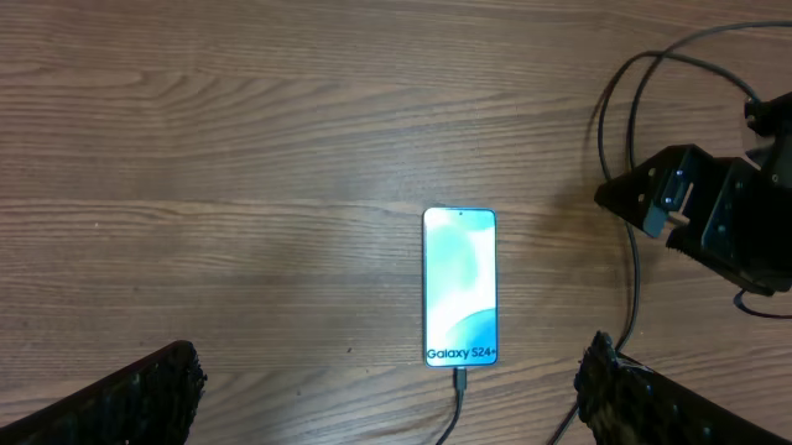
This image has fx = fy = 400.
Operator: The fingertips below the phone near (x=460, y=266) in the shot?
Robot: Yes.
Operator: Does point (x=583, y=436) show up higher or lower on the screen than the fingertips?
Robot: Point (x=583, y=436) is lower in the frame.
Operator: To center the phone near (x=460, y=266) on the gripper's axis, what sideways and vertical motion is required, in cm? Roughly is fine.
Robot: Shift 6 centimeters right and 14 centimeters down.
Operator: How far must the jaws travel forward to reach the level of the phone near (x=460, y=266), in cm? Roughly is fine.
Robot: That'd be 27 centimeters.
